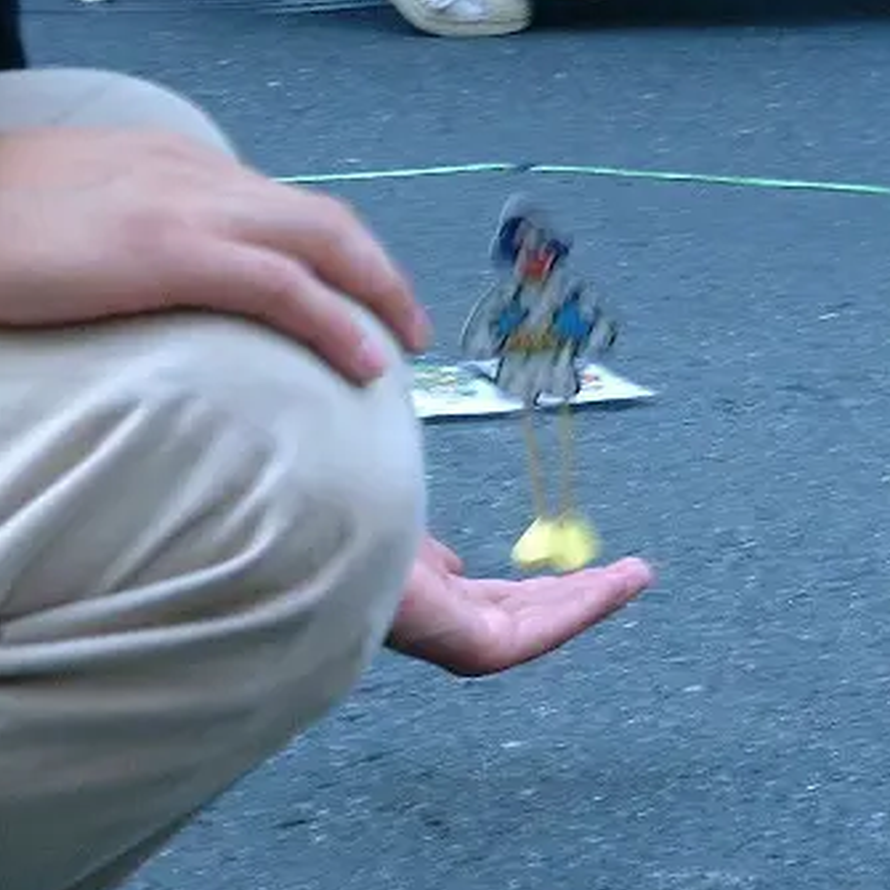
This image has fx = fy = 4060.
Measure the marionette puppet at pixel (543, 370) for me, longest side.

Taking its longest dimension, the marionette puppet at pixel (543, 370) measures about 0.20 m.

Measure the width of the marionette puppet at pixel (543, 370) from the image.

The span of the marionette puppet at pixel (543, 370) from edge to edge is 0.08 m.

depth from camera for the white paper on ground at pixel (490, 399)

The white paper on ground at pixel (490, 399) sits 2.96 m from the camera.

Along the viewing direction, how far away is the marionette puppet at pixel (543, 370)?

The estimated depth of the marionette puppet at pixel (543, 370) from the camera is 2.18 m.

